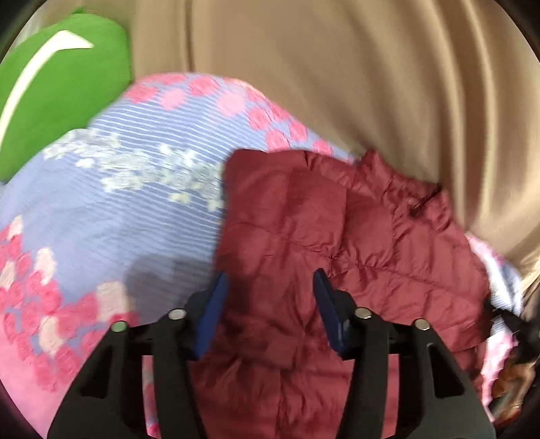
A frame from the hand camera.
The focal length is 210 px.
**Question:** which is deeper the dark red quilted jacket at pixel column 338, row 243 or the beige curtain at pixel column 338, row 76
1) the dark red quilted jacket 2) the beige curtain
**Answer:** 2) the beige curtain

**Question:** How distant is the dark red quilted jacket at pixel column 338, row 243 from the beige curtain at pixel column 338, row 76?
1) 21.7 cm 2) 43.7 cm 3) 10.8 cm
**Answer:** 1) 21.7 cm

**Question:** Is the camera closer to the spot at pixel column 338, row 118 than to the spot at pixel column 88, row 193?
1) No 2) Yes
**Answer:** 1) No

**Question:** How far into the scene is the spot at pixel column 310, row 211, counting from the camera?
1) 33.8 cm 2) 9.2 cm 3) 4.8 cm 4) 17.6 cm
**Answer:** 4) 17.6 cm

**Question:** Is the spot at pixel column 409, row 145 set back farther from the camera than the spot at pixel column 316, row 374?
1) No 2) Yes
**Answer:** 2) Yes

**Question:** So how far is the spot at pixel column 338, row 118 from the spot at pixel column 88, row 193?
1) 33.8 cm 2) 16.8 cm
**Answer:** 1) 33.8 cm

